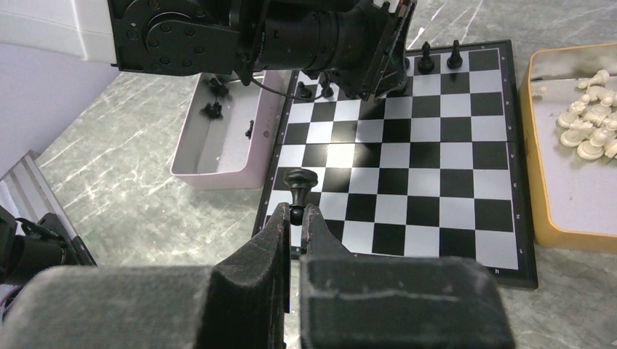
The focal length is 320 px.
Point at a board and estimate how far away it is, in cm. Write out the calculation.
Location: (414, 154)
Edge pixels: (264, 188), (524, 163)
Apparent size = sqrt((524 - 264)^2 + (188 - 163)^2) = 261 px
Real size ≈ 28.2 cm
Distance = focal length * real size / apparent size = 320 * 28.2 / 261 = 34.6 cm
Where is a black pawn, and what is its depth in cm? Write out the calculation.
Location: (455, 61)
Edge pixels: (454, 41), (454, 68)
Apparent size = 68 - 41 = 27 px
Real size ≈ 3.1 cm
Distance = focal length * real size / apparent size = 320 * 3.1 / 27 = 36.7 cm
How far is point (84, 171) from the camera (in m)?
0.543
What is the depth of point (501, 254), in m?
0.280
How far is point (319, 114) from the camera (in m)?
0.413
